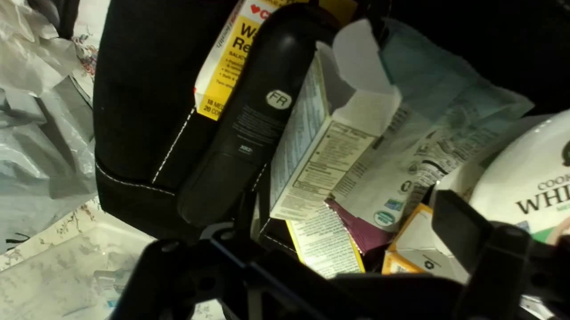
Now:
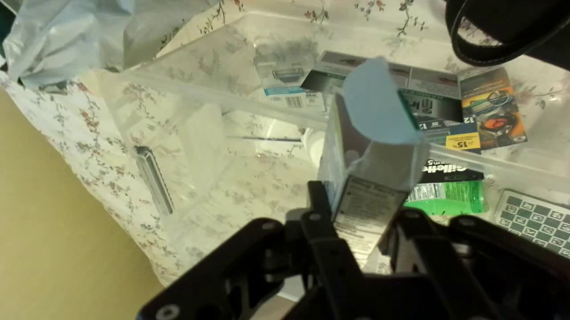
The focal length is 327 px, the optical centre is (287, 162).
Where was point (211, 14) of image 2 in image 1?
[65, 218]
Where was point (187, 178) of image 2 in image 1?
out of view
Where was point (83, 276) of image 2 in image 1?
out of view
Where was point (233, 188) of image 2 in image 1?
out of view
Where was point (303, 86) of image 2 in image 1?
out of view
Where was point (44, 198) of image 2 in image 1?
out of view
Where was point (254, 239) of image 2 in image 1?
on the gripper
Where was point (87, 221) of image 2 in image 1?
out of view
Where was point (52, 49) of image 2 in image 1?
out of view
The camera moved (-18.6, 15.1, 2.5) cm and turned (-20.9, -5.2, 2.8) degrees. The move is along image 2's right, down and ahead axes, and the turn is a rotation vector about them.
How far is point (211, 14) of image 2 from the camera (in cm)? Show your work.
In image 1: (65, 218)
Lens distortion: small
Corrected for the turn = (65, 218) rotated by (20.9, 5.2, -2.8) degrees = (106, 107)
Disparity in x = 106 - 211 = -105 px
Pixels from centre = 106 - 287 = -181 px
Depth = (focal length · move right - pixels from centre · move ahead) / disparity = (327 · (-18.6) - (-181) · 2.5) / (-105) = (-6082.2 - (-452.5)) / (-105) = -5629.7 / (-105) = 53.6 cm
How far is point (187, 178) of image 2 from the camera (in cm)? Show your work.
In image 1: out of view, so can't triangulate
Depth ≈ 50.0 cm
